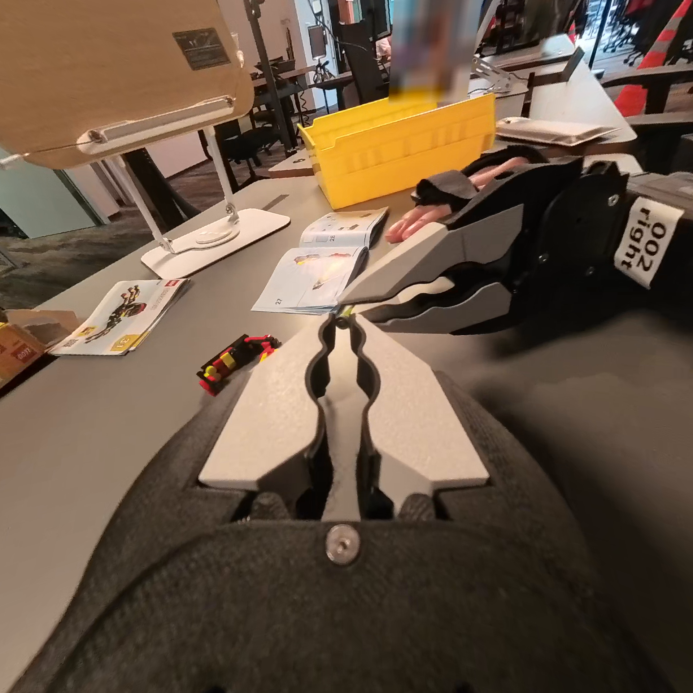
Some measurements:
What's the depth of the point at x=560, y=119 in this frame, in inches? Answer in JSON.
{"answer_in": 25.0}
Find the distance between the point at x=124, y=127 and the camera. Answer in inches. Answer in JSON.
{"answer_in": 13.1}
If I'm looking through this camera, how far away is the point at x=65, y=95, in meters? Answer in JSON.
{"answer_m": 0.312}
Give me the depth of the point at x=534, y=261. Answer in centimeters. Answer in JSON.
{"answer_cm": 16.2}
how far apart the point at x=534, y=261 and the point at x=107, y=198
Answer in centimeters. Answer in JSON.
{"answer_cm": 468.5}
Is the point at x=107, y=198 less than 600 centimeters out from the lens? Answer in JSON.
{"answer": true}
